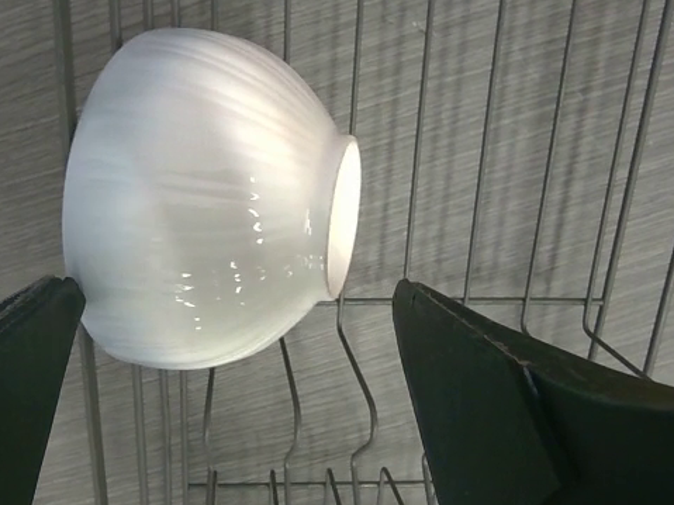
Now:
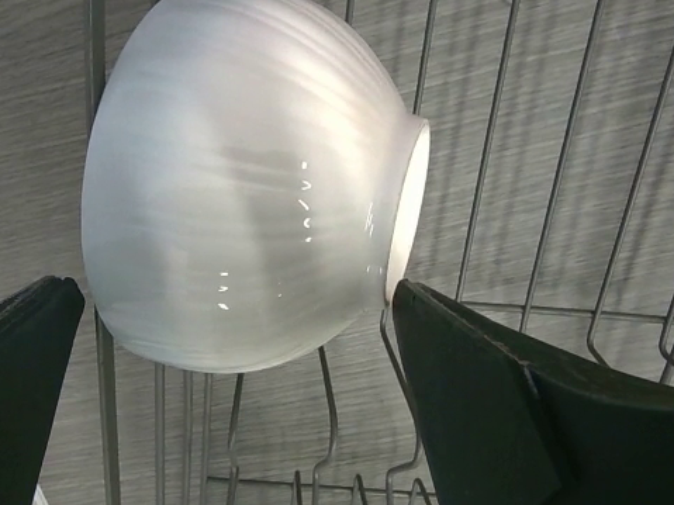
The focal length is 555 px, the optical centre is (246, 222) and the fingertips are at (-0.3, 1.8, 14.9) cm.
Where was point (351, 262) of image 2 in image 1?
[296, 260]
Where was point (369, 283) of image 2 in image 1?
[313, 278]
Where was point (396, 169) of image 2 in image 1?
[327, 180]
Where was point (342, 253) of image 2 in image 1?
[288, 252]
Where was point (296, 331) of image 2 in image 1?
[255, 322]
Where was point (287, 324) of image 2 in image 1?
[247, 316]
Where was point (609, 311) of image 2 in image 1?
[539, 298]
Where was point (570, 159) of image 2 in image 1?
[491, 165]
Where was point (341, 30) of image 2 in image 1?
[275, 65]
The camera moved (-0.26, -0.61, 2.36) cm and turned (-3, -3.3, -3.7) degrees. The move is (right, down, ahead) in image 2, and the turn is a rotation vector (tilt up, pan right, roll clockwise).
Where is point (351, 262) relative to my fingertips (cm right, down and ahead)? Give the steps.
Match in image 1: (296, 260)
Lens distortion: small
Corrected for the turn = (296, 260) rotated by (3, 3.3, 3.7) degrees = (327, 235)
Shift in y = 235 - 262 = -27 px
Pixels from centre = 235 - 222 = 13 px
Depth = (focal length * move down - pixels from centre * move ahead) / shift = (555 * (-0.61) - 13 * 2.36) / (-27) = (-338.55 - 30.68) / (-27) = -369.23 / (-27) = 13.7 cm
Right of the camera = (x - centre x) * depth / focal length = (351 - 246) * 13.7 / 555 = 2.6 cm
Down from the camera = (y - centre y) * depth / focal length = (262 - 222) * 13.7 / 555 = 1.0 cm
From the fingertips = (right, down, depth) - fingertips = (2.6, 1.0, 13.7) - (-0.3, 1.8, 14.9) = (2.9, -0.8, -1.2) cm
Between the fingers? maybe
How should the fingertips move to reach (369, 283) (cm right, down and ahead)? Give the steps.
Match in image 1: (313, 278)
Lens distortion: small
Corrected for the turn = (313, 278) rotated by (3, 3.3, 3.7) degrees = (342, 254)
Shift in y = 254 - 283 = -29 px
Pixels from centre = 254 - 222 = 32 px
Depth = (focal length * move down - pixels from centre * move ahead) / shift = (555 * (-0.61) - 32 * 2.36) / (-29) = (-338.55 - 75.52) / (-29) = -414.07 / (-29) = 14.3 cm
Right of the camera = (x - centre x) * depth / focal length = (369 - 246) * 14.3 / 555 = 3.2 cm
Down from the camera = (y - centre y) * depth / focal length = (283 - 222) * 14.3 / 555 = 1.6 cm
From the fingertips = (right, down, depth) - fingertips = (3.2, 1.6, 14.3) - (-0.3, 1.8, 14.9) = (3.5, -0.2, -0.6) cm
Between the fingers? maybe
